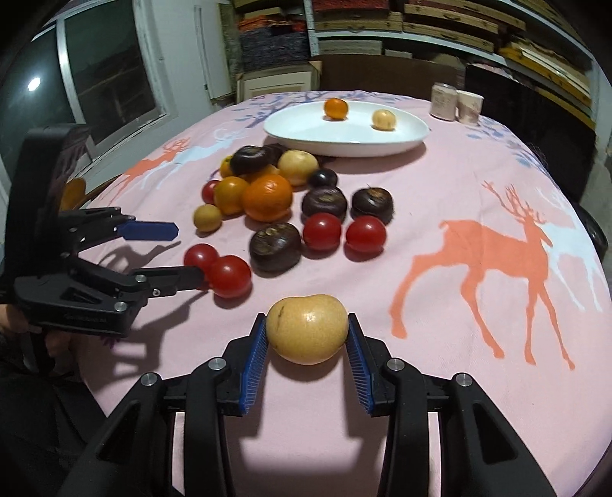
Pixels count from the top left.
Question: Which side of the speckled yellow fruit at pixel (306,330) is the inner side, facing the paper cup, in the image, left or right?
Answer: right

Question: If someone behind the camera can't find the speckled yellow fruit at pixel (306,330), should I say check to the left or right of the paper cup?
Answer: left

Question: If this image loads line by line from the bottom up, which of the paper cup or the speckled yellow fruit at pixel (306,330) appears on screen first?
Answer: the speckled yellow fruit

